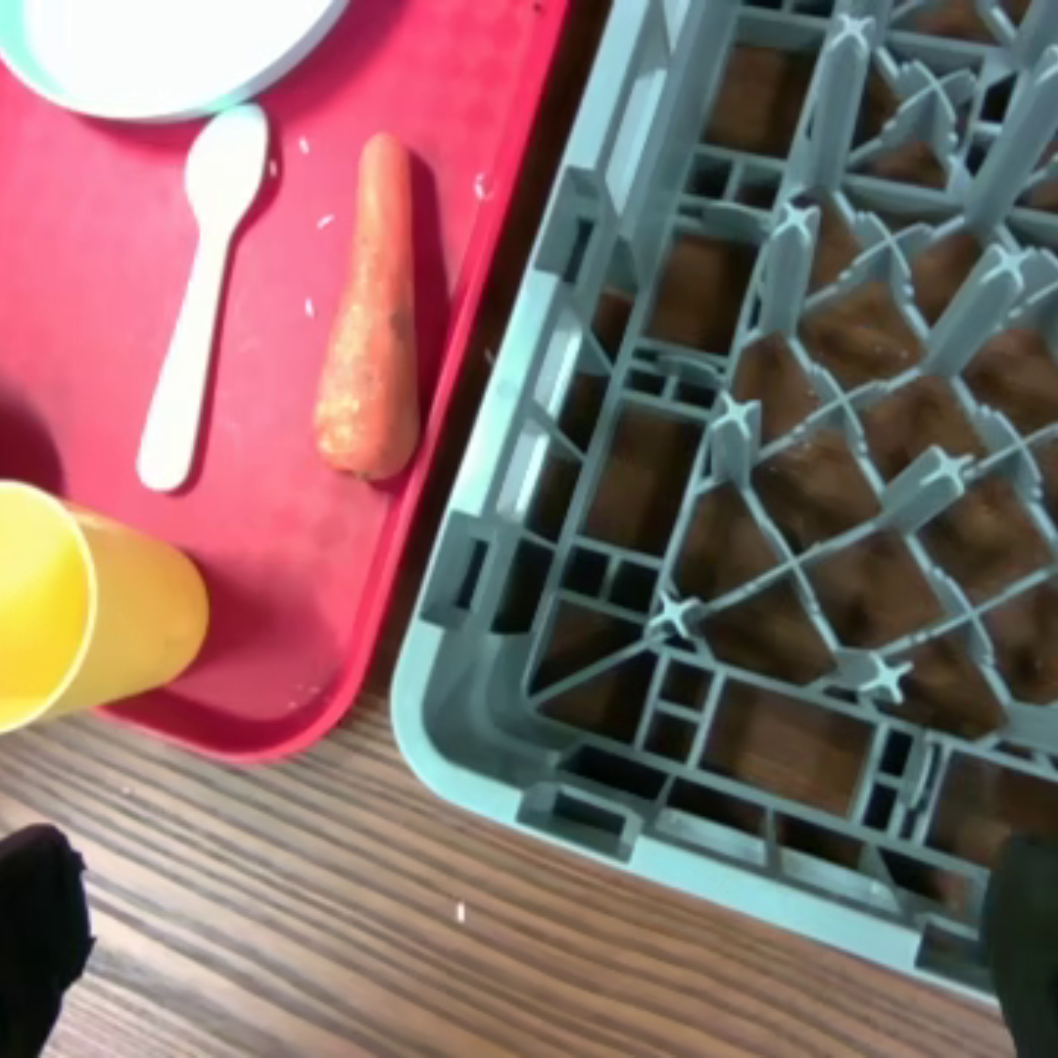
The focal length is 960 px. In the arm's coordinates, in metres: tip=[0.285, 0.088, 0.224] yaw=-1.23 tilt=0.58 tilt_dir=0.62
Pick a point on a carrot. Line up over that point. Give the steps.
Carrot: pixel (368, 421)
Where the gripper would land: (654, 722)
Error right in the image ≈ -0.094 m
Error up in the image ≈ 0.099 m
Image right, in the arm's axes = (cos(yaw), sin(yaw)) = (cos(-1.23), sin(-1.23)) = (0.334, -0.942)
Image up, in the arm's axes = (-sin(yaw), cos(yaw)) = (0.942, 0.334)
Move = error right · image right + error up · image up = -0.094 · (0.334, -0.942) + 0.099 · (0.942, 0.334) = (0.062, 0.122) m
New position = tip + move = (0.285, 0.088) + (0.062, 0.122) = (0.347, 0.210) m
Distance to move = √(0.062² + 0.122²) = 0.137 m
Lined up already (within 0.02 m)? 0.137 ≥ 0.02, so no
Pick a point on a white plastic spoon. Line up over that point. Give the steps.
White plastic spoon: pixel (230, 145)
Where the gripper would land: (654, 722)
Error right in the image ≈ -0.165 m
Error up in the image ≈ 0.220 m
Image right, in the arm's axes = (cos(yaw), sin(yaw)) = (cos(-1.23), sin(-1.23)) = (0.334, -0.942)
Image up, in the arm's axes = (-sin(yaw), cos(yaw)) = (0.942, 0.334)
Move = error right · image right + error up · image up = -0.165 · (0.334, -0.942) + 0.220 · (0.942, 0.334) = (0.152, 0.229) m
New position = tip + move = (0.285, 0.088) + (0.152, 0.229) = (0.437, 0.317) m
Distance to move = √(0.152² + 0.229²) = 0.275 m
Lined up already (within 0.02 m)? 0.275 ≥ 0.02, so no
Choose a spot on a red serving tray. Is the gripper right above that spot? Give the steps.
Red serving tray: pixel (7, 224)
Where the gripper would land: (654, 722)
Error right in the image ≈ -0.273 m
Error up in the image ≈ 0.200 m
Image right, in the arm's axes = (cos(yaw), sin(yaw)) = (cos(-1.23), sin(-1.23)) = (0.334, -0.942)
Image up, in the arm's axes = (-sin(yaw), cos(yaw)) = (0.942, 0.334)
Move = error right · image right + error up · image up = -0.273 · (0.334, -0.942) + 0.200 · (0.942, 0.334) = (0.097, 0.324) m
New position = tip + move = (0.285, 0.088) + (0.097, 0.324) = (0.382, 0.412) m
Distance to move = √(0.097² + 0.324²) = 0.338 m
Lined up (within 0.02 m)? 0.338 ≥ 0.02, so no
